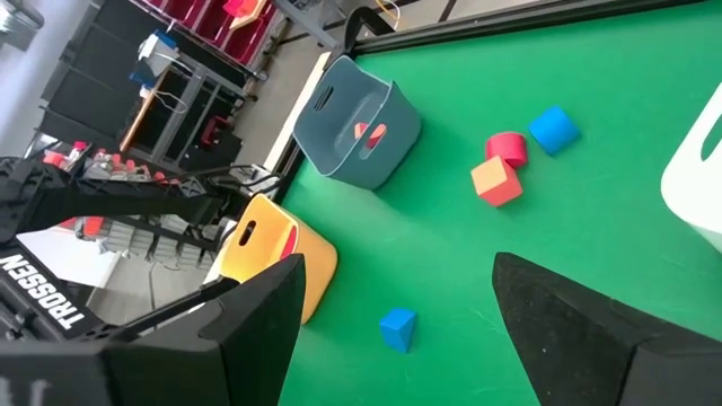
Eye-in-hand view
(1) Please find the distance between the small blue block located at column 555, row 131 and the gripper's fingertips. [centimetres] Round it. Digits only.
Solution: 26
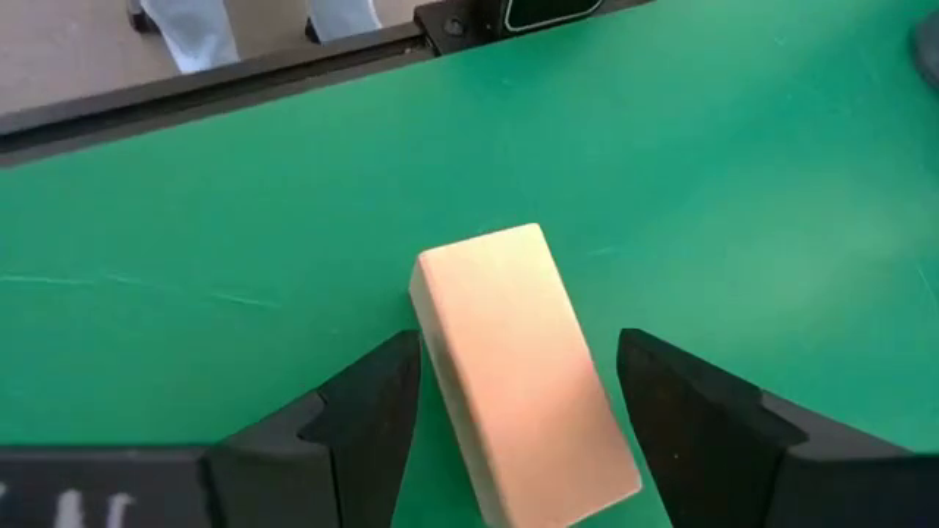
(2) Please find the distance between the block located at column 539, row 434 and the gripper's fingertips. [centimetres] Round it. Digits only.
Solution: 2
